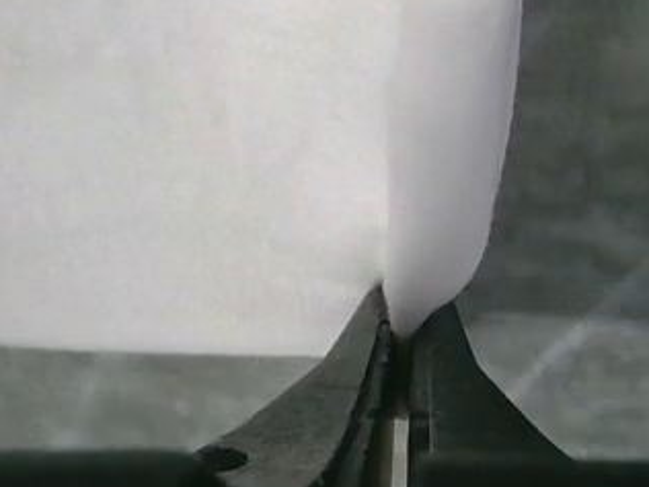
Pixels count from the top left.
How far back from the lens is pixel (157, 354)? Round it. The camera is 7 inches from pixel (157, 354).
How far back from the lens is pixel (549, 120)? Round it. The camera is 5 inches from pixel (549, 120).
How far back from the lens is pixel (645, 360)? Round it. The camera is 6 inches from pixel (645, 360).
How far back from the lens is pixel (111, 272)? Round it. The camera is 7 inches from pixel (111, 272).
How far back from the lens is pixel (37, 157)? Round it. The camera is 6 inches from pixel (37, 157).
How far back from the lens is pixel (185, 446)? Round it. The camera is 8 inches from pixel (185, 446).
